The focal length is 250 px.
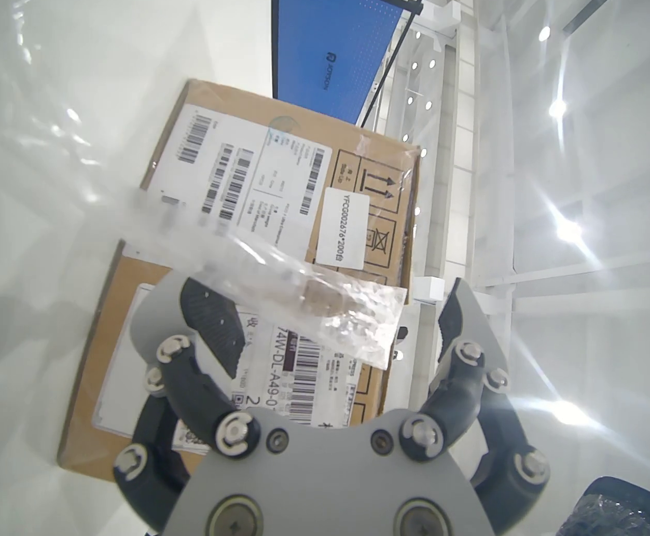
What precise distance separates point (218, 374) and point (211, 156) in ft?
0.409

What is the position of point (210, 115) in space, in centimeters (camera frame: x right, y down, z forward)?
(-7.1, -9.4, 14.9)

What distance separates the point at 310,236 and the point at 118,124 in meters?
0.107

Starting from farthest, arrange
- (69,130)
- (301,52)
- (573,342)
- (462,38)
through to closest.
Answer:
(462,38)
(573,342)
(301,52)
(69,130)

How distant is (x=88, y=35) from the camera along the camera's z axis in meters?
0.080

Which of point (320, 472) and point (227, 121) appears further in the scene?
point (227, 121)

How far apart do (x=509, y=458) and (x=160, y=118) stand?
0.690ft

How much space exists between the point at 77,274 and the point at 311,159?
135 millimetres

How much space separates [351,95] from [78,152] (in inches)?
112.94

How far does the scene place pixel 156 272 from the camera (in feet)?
0.442

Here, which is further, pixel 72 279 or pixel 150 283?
pixel 150 283

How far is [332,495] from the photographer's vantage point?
1.96 inches

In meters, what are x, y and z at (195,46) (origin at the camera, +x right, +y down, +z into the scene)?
(-0.083, -0.141, 0.149)

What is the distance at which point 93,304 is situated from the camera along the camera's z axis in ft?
0.393

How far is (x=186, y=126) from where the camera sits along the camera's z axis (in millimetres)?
145

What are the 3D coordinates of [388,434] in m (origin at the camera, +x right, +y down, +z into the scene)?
(0.016, 0.041, 0.060)

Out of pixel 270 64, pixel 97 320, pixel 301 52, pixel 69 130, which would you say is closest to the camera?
pixel 69 130

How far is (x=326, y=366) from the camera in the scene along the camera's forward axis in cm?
14.1

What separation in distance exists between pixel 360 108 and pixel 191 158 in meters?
2.889

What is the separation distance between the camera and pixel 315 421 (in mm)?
135

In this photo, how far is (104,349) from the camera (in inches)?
4.91

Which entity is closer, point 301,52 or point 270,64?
point 270,64

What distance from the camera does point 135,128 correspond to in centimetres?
12.0
